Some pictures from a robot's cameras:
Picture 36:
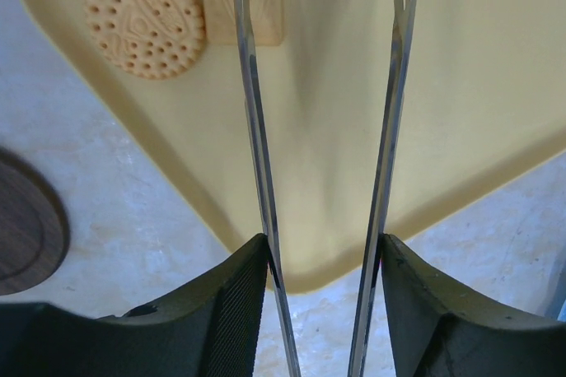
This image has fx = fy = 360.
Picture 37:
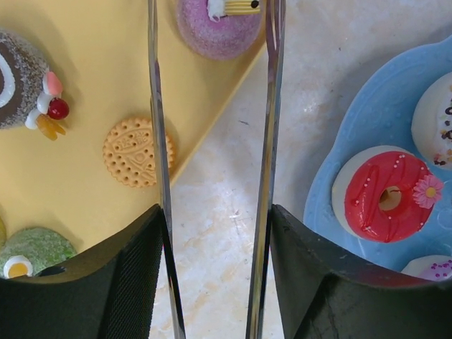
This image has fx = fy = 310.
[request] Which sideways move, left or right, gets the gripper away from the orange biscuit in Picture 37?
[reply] right
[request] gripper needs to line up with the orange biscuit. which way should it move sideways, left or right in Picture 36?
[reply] left
